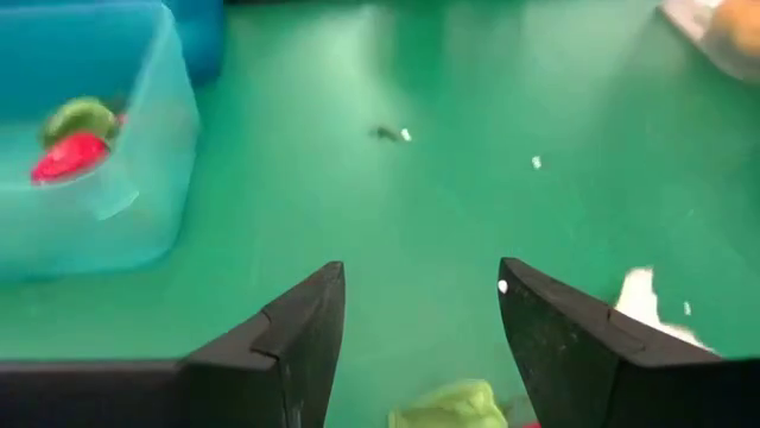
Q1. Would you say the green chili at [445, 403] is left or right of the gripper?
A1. Right, I think.

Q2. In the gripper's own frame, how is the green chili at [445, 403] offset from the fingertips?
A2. Move 0.5 inches right, 2.3 inches down and 0.5 inches forward.

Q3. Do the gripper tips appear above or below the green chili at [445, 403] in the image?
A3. The gripper tips appear above the green chili at [445, 403] in the image.

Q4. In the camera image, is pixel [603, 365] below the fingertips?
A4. Yes.

